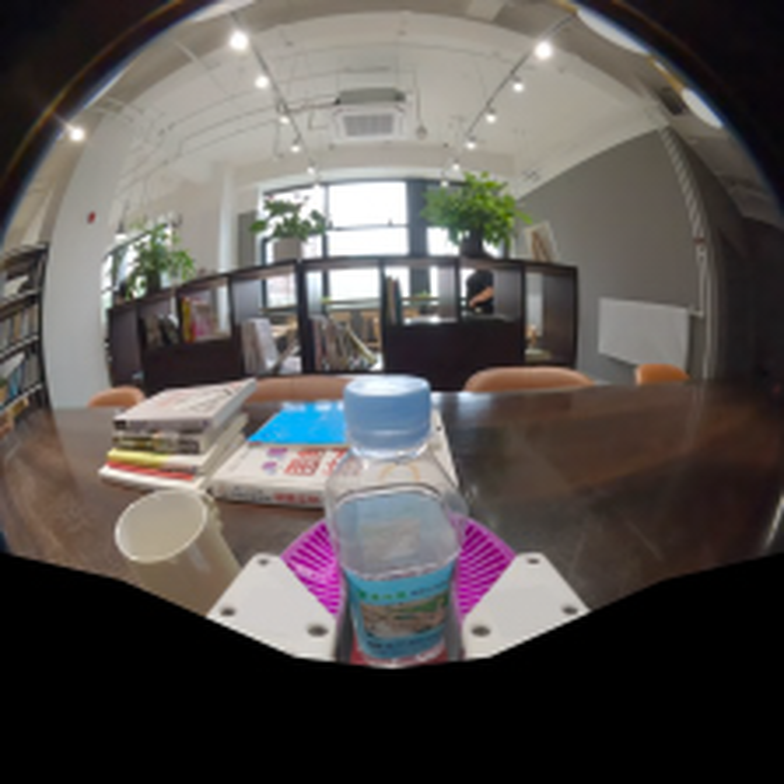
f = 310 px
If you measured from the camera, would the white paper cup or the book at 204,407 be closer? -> The white paper cup.
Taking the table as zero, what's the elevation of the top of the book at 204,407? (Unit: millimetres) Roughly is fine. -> 83 mm.
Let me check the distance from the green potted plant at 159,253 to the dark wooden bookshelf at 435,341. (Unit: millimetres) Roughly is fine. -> 1721 mm.
